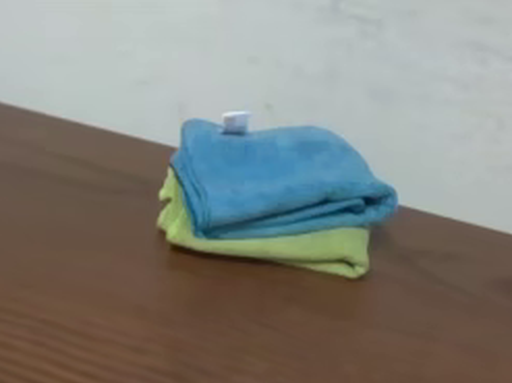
How far is the small white tag from me, looking through this camera? No need to be exact.

Estimated at 21 inches.

width of the cloth at (x=276, y=181)? No need to be exact.

It's about 6 inches across.

